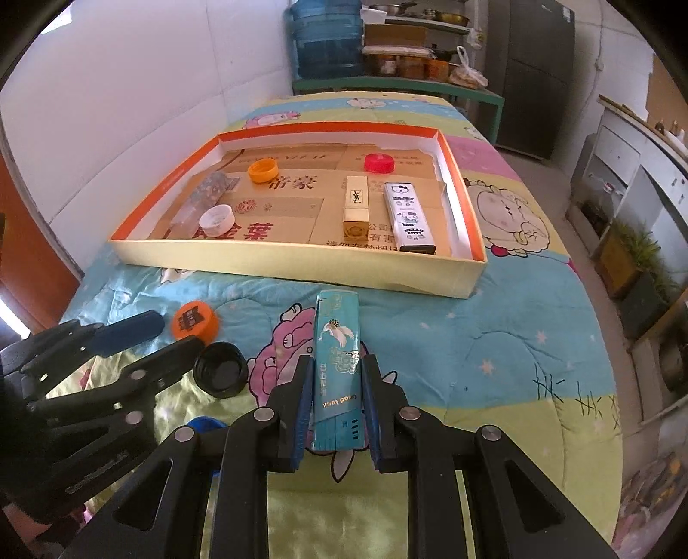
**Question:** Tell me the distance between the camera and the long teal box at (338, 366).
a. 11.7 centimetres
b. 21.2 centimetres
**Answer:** a

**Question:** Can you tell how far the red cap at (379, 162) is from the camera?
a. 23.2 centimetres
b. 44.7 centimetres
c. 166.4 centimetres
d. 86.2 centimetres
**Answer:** a

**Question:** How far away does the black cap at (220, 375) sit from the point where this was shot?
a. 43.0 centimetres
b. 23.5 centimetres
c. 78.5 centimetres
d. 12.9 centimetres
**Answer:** d

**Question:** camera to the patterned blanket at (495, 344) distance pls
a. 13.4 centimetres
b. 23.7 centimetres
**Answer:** a

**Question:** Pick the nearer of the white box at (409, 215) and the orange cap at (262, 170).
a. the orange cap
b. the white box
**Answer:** b

